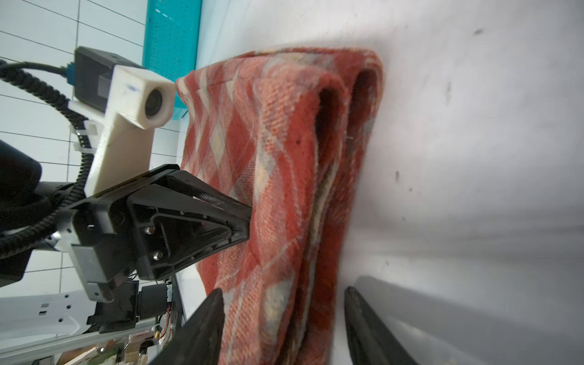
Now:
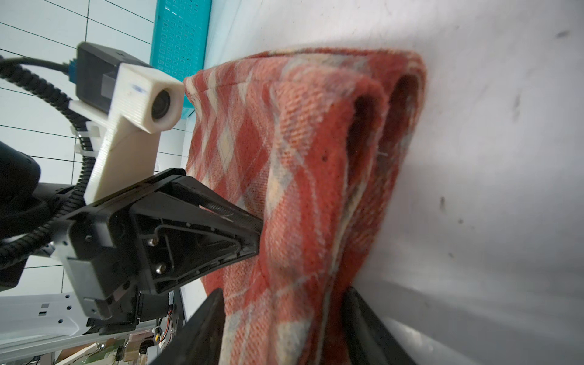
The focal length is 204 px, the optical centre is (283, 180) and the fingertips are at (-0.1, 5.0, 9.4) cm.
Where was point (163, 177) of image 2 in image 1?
[158, 171]
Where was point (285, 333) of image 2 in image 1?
[272, 293]
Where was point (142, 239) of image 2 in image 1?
[140, 227]
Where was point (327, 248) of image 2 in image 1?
[303, 217]
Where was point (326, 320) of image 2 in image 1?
[312, 286]
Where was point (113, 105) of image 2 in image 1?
[109, 103]
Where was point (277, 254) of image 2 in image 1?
[266, 231]
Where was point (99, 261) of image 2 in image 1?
[101, 247]
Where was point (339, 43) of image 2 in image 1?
[315, 43]
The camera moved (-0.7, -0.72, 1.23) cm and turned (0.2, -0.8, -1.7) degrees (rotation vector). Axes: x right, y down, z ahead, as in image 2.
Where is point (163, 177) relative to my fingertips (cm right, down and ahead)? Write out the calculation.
Same point in image 1: (158, 171)
Lens distortion: small
With the camera's turn undone = (158, 171) rotated by (-0.2, 0.8, 1.7) degrees = (162, 168)
Disparity in y = 168 - 177 = -9 px, too small to triangulate
Depth ~ 16.9 cm
Right of the camera = (x - centre x) * depth / focal length = (163 - 283) * 16.9 / 204 = -9.9 cm
Down from the camera = (y - centre y) * depth / focal length = (177 - 180) * 16.9 / 204 = -0.2 cm
Offset = (right, down, depth) - fingertips = (-9.9, -0.2, 16.9) - (-0.1, 5.0, 9.4) = (-9.8, -5.2, 7.5) cm
If I closed now, would that point be between the fingertips? no
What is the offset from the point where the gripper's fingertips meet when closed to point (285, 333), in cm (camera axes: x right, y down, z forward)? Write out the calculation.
Same point in image 1: (272, 293)
Lens distortion: small
With the camera's turn undone = (272, 293) rotated by (-0.2, 0.8, 1.7) degrees = (271, 294)
Disparity in y = 294 - 333 = -39 px
Pixels from centre = 294 - 180 = 114 px
Depth = (focal length * move down - pixels from centre * move ahead) / disparity = (204 * (-0.72) - 114 * 1.23) / (-39) = (-146.88 - 140.22) / (-39) = -287.1 / (-39) = 7.4 cm
Right of the camera ~ 0.1 cm
Down from the camera ~ 5.2 cm
Offset = (right, down, depth) - fingertips = (0.1, 5.2, 7.4) - (-0.1, 5.0, 9.4) = (0.2, 0.2, -2.0) cm
If I closed now, would that point be between the fingertips? yes
